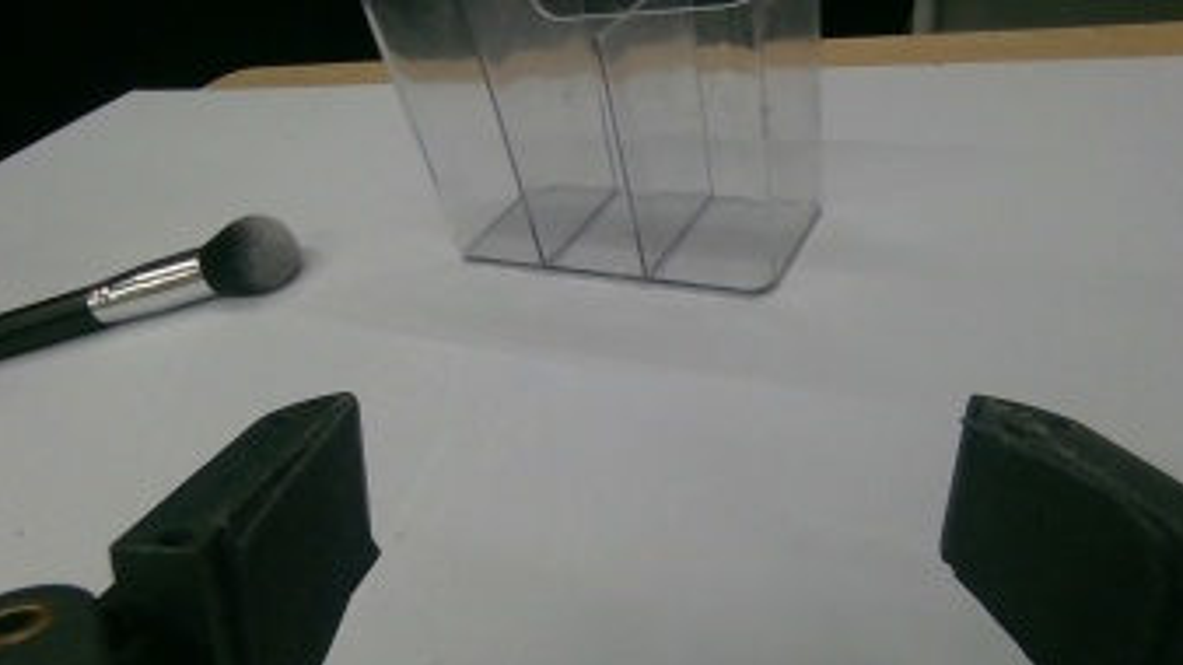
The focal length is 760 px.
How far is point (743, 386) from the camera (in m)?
0.212
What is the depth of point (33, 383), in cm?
29.7
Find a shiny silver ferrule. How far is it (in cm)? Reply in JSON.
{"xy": [162, 285], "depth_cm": 30.7}
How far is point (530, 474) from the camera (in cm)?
20.4
